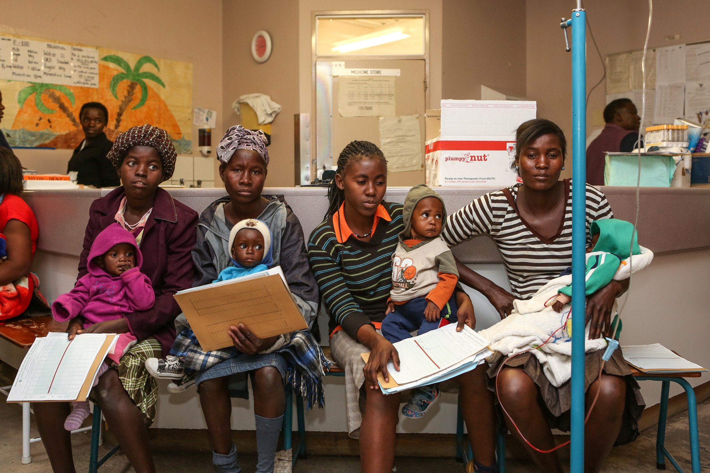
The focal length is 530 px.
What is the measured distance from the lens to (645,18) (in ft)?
15.0

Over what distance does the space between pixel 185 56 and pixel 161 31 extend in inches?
12.0

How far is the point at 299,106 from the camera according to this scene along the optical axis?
4809mm

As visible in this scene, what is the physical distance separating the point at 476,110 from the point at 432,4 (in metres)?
2.90

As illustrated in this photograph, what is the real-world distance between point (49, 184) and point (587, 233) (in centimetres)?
256

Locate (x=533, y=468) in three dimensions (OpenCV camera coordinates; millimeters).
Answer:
(687, 894, 2045)

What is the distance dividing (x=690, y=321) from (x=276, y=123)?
12.3 ft

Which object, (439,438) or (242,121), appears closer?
(439,438)

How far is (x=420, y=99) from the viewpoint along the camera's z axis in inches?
189

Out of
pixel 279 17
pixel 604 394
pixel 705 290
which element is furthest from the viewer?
pixel 279 17

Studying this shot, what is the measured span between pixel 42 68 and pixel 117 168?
3.20 m

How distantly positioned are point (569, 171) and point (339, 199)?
12.2 feet

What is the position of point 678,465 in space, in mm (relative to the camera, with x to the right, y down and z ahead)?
(1134, 803, 1867)

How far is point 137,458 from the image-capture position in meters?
1.61

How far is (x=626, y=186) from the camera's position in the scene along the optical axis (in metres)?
2.15

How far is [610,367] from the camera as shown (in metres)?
1.56

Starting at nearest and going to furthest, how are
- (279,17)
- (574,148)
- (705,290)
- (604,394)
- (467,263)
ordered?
(574,148) → (604,394) → (467,263) → (705,290) → (279,17)

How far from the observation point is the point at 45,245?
2.53 meters

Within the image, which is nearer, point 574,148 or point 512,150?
point 574,148

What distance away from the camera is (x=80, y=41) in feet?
15.3

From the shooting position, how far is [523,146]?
5.78 ft

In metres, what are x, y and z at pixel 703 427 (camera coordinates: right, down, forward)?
(1.54, 0.85, 2.36)

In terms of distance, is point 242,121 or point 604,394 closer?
point 604,394
